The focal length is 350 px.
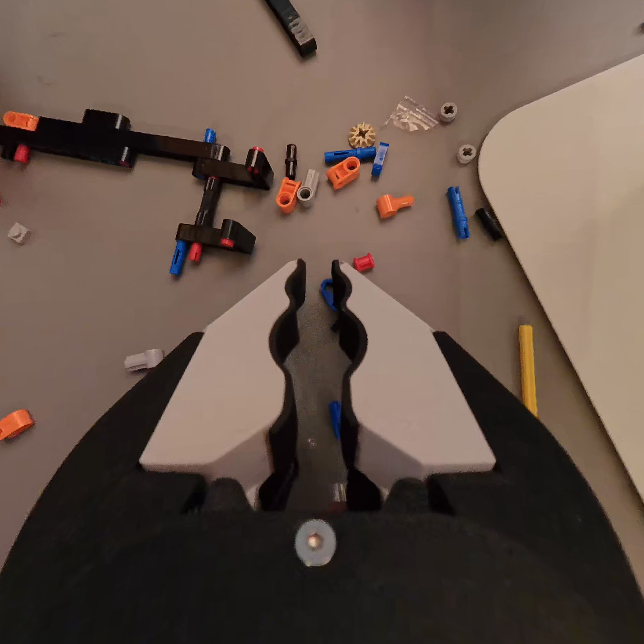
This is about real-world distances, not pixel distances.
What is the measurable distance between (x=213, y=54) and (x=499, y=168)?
15.3 cm

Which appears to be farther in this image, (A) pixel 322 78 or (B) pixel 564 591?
(A) pixel 322 78

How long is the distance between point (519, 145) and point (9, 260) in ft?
0.827

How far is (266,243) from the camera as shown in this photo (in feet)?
0.542

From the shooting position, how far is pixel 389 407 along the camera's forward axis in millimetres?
75

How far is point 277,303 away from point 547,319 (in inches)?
4.70

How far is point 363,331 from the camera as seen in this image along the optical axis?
0.096 meters

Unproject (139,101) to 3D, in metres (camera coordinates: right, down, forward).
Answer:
(-0.095, -0.116, 0.175)

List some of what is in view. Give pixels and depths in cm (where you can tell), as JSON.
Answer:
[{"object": "yellow axle", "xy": [527, 369], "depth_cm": 14.7}, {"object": "black beam assembly", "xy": [104, 141], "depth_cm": 16.7}, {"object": "red bush", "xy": [364, 263]}]

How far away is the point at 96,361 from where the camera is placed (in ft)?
0.557

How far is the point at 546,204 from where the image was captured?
0.150m

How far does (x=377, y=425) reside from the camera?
72mm

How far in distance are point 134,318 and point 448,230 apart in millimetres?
152

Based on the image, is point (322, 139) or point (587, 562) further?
point (322, 139)

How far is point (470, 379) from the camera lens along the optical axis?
0.082 metres

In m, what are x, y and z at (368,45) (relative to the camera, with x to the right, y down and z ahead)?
(0.023, -0.138, 0.165)

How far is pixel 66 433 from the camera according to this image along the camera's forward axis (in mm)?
169
